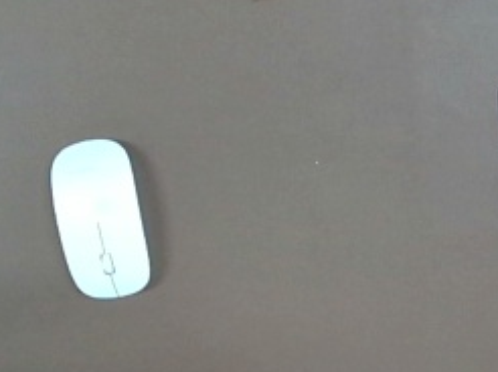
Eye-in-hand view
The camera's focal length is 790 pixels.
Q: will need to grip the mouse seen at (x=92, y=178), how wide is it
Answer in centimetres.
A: Best guess: 5.9 centimetres.
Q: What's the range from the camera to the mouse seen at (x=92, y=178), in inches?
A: About 21.5 inches from the camera.
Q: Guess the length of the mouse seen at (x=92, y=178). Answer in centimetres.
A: My estimate is 11.3 centimetres.
